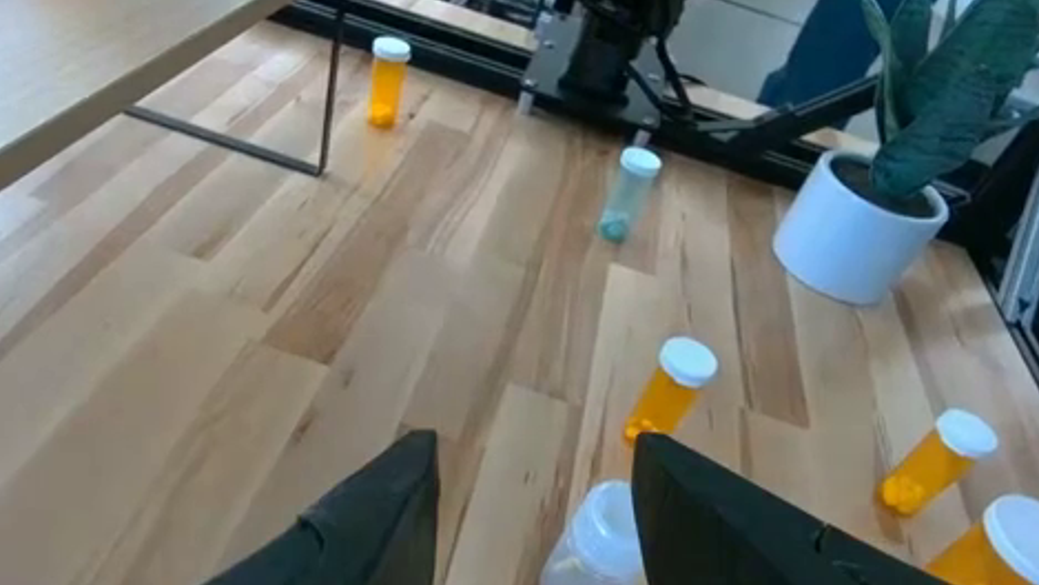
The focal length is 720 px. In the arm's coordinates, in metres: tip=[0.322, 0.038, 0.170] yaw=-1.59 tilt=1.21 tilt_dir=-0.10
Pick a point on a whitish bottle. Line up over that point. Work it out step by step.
Whitish bottle: at (590, 563)
Going straight down, the gripper lands: below the picture
Error right in the picture ≈ 0.060 m
Error up in the picture ≈ 0.075 m
Picture right, in the arm's axes = (cos(yaw), sin(yaw)) = (cos(-1.59), sin(-1.59)) = (-0.019, -1.000)
Picture up, in the arm's axes = (-sin(yaw), cos(yaw)) = (1.000, -0.019)
Move = error right × picture right + error up × picture up = 0.060 × (-0.019, -1.000) + 0.075 × (1.000, -0.019) = (0.074, -0.061) m
Target = tip + move = (0.322, 0.038) + (0.074, -0.061) = (0.396, -0.023) m
Distance to move = √(0.074² + (-0.061)²) = 0.096 m
Lined up before the move (within 0.02 m)? 0.096 ≥ 0.02, so no
